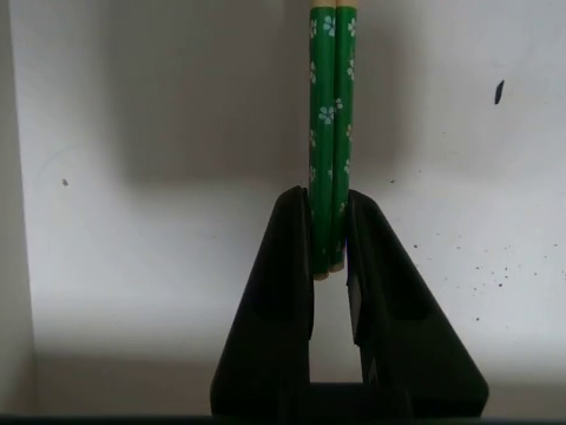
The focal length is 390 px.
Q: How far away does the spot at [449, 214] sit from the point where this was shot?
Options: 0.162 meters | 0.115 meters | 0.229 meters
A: 0.162 meters
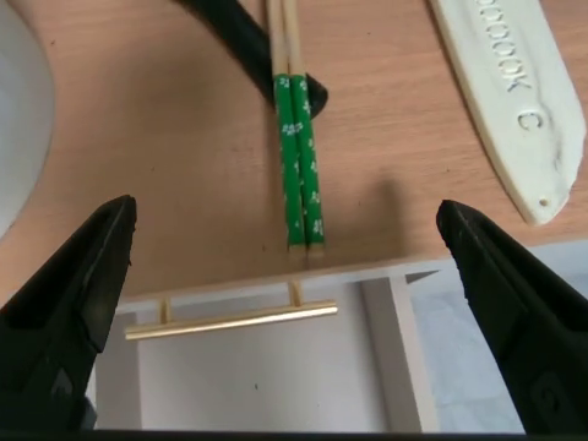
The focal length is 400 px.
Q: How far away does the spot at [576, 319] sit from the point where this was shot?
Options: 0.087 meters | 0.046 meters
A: 0.087 meters
